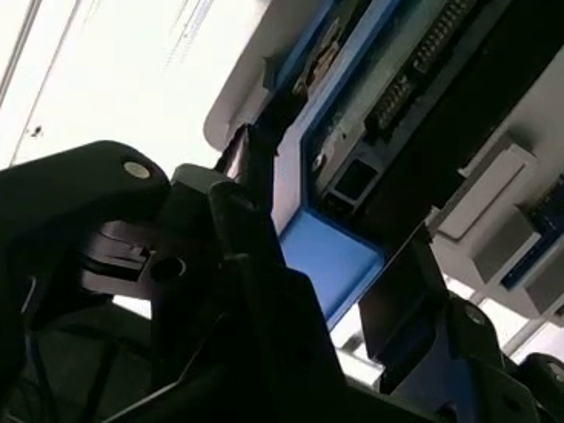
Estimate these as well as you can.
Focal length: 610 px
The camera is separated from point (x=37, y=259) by 8.7 cm.
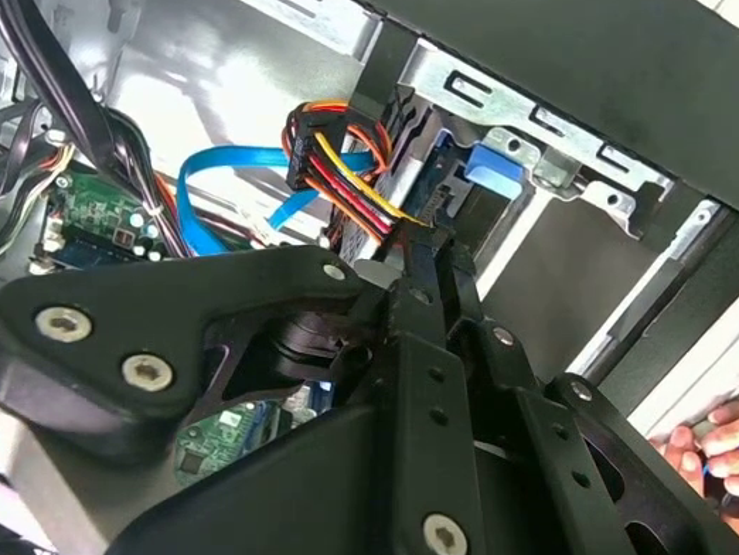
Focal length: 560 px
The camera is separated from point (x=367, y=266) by 13.2 cm.
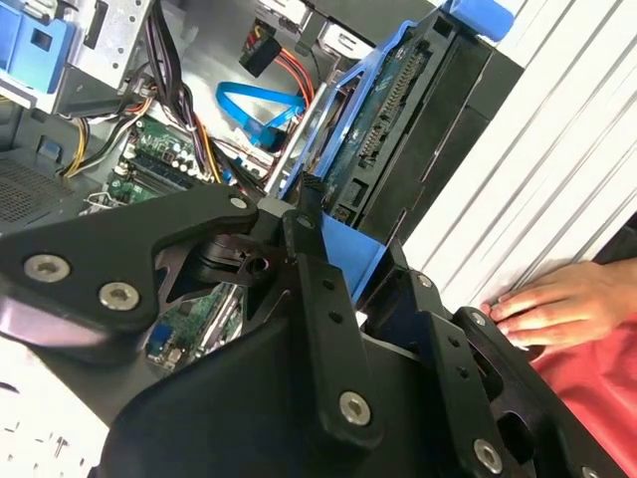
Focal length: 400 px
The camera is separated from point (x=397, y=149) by 13.4 cm.
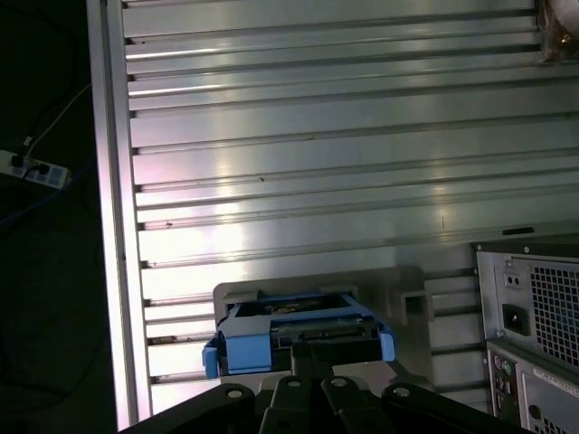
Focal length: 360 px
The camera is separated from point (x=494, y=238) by 38.1 cm.
